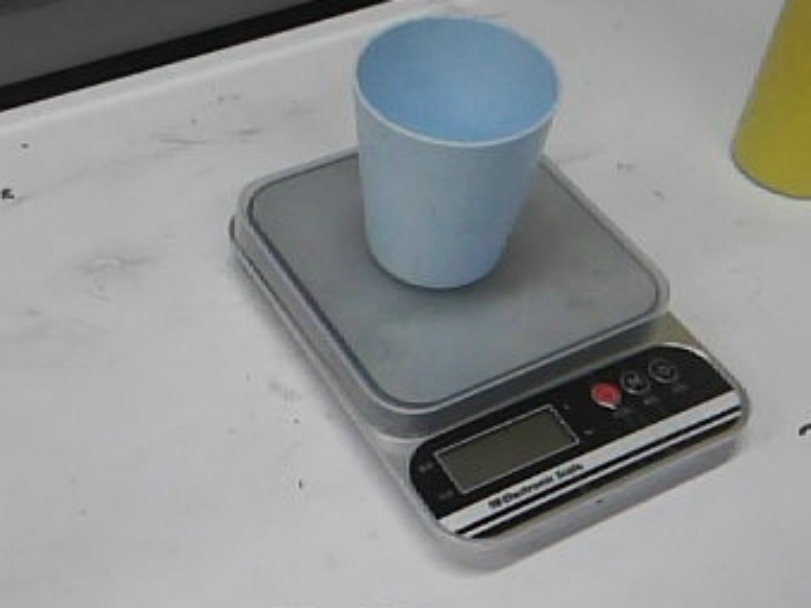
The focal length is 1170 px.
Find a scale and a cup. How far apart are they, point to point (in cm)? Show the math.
Scale: at (537, 398), depth ≈ 45.9 cm
Cup: at (458, 94), depth ≈ 45.8 cm
Gap in the image plane ≈ 12.2 cm
Depth gap = 45.9 - 45.8 = 0.1 cm
Total distance = √(gap in the image plane² + depth gap²) = √(12.2² + 0.1²) = 12.2 cm
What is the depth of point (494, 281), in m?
0.476
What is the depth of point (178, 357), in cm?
49.3
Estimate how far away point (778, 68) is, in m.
0.542
